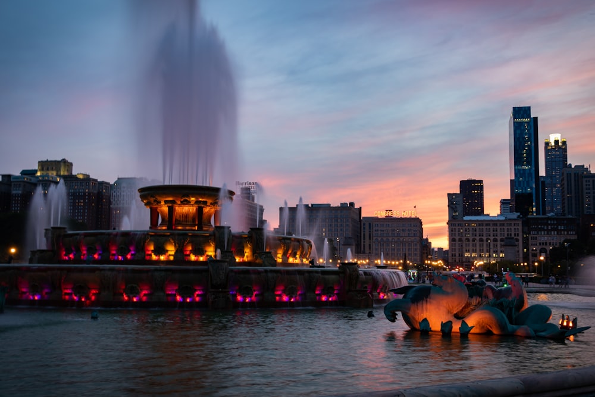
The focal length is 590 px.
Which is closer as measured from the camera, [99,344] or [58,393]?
[58,393]

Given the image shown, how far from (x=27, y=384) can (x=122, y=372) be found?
6.32 feet

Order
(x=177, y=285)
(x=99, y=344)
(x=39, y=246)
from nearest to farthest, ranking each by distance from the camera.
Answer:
(x=99, y=344) → (x=177, y=285) → (x=39, y=246)

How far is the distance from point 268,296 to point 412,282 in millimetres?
44839

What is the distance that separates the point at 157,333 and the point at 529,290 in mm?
49053

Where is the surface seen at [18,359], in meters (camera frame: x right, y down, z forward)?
(-6.66, 3.84, 14.14)

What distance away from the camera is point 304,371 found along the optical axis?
13078mm

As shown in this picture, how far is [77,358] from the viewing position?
47.4 feet

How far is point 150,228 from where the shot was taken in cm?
3991

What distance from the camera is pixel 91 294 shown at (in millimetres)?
28953

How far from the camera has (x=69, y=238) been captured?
35.8 m

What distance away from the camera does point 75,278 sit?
29.1m

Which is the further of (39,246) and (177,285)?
(39,246)

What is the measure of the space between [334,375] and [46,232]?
32.1 meters

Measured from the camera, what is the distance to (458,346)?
16891 mm

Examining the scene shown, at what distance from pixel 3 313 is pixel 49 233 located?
1475 centimetres

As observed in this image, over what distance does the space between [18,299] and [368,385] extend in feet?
77.3

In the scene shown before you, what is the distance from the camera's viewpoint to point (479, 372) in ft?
42.4

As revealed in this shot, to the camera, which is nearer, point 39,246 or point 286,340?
point 286,340

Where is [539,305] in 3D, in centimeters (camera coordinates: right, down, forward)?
(826, 366, 2022)

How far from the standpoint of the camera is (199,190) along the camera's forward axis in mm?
38250

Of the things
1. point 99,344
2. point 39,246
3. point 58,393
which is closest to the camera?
point 58,393

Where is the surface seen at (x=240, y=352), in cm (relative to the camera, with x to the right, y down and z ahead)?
(-150, 406, 1565)
